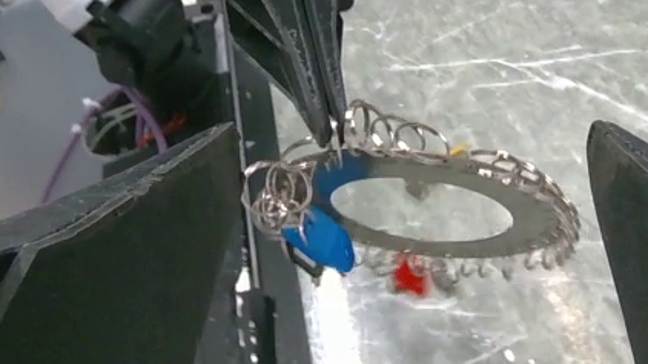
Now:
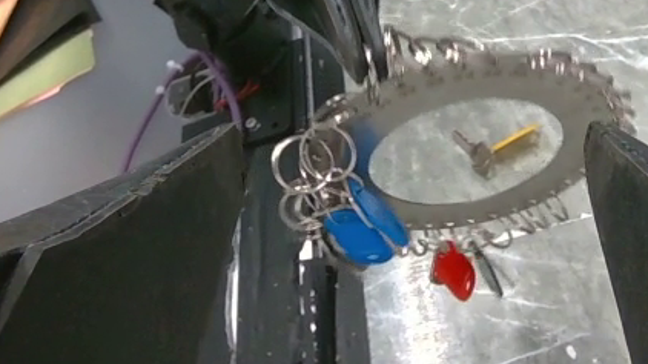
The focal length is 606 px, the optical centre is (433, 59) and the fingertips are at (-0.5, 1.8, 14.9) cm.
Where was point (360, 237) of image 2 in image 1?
[323, 251]
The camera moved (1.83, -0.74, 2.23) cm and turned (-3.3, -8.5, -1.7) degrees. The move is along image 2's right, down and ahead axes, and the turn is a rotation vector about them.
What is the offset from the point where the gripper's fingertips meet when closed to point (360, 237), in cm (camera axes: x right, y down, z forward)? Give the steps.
In image 1: (323, 251)
Lens distortion: small
Without the rotation = (323, 251) rotated by (3.3, 8.5, 1.7) degrees = (410, 209)
Shift in x = 410 - 360 = 50 px
Pixels from centre = 410 - 433 = -23 px
Depth = (focal length · move right - pixels from centre · move ahead) / shift = (606 · 1.83 - (-23) · 2.23) / 50 = (1108.98 - (-51.29)) / 50 = 1160.27 / 50 = 23.2 cm
Right of the camera = (x - centre x) · depth / focal length = (360 - 433) · 23.2 / 606 = -2.8 cm
Down from the camera = (y - centre y) · depth / focal length = (237 - 59) · 23.2 / 606 = 6.8 cm
From the fingertips = (right, down, depth) - fingertips = (-2.8, 6.8, 23.2) - (-0.5, 1.8, 14.9) = (-2.3, 5.0, 8.3) cm
Between the fingers? no
